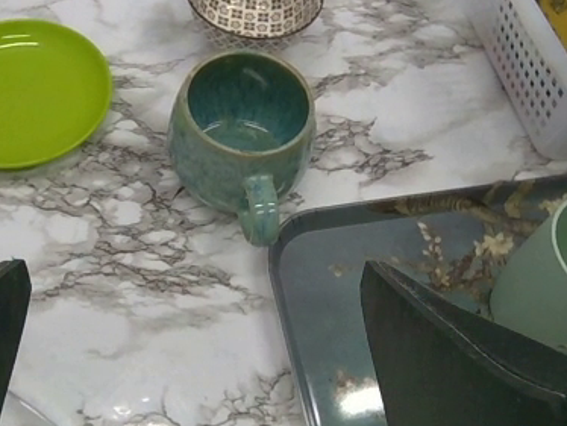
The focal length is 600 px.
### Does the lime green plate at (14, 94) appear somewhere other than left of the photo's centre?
no

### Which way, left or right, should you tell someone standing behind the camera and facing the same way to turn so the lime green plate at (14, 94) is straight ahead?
left

